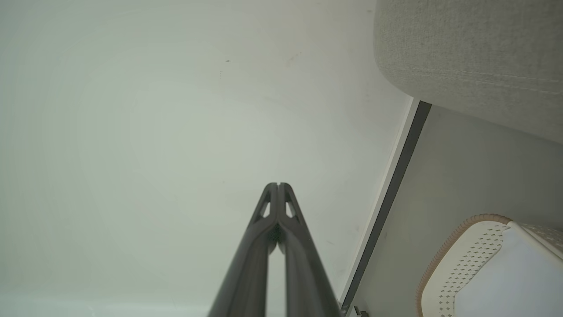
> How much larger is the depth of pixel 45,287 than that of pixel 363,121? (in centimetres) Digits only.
23.9
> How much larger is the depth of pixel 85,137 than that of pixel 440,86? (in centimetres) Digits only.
37.9
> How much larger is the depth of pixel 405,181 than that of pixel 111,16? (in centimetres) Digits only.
25.1
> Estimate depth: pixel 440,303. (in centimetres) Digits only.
44.6
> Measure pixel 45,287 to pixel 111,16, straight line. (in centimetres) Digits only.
116.5
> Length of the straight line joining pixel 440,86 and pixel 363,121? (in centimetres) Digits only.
42.8
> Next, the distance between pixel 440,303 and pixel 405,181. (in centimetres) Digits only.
39.6
